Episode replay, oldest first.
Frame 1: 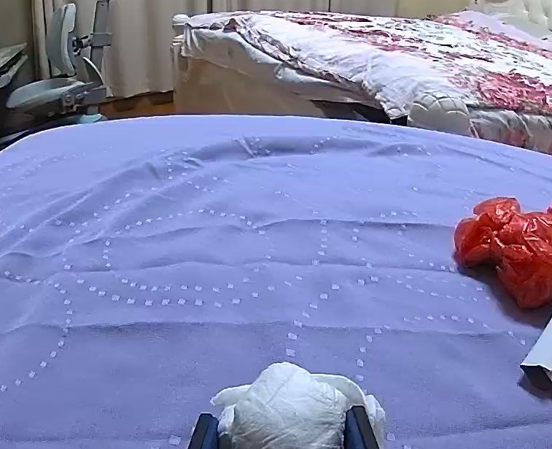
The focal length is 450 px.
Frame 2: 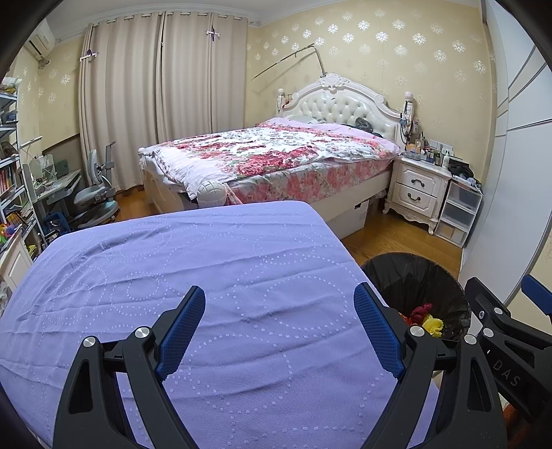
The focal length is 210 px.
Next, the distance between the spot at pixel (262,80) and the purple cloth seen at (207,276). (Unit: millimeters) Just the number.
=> 3548
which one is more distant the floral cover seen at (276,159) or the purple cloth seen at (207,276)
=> floral cover
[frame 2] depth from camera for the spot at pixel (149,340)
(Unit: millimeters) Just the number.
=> 62
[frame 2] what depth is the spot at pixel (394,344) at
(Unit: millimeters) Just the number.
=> 65
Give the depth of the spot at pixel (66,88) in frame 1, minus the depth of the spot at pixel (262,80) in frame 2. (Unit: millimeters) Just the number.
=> -842
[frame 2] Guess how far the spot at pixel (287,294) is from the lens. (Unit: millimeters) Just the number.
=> 260
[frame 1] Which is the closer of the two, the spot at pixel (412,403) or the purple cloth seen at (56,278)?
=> spot at pixel (412,403)
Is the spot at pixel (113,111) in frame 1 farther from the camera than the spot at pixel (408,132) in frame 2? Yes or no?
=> yes
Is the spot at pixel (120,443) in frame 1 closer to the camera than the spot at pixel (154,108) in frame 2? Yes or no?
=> yes
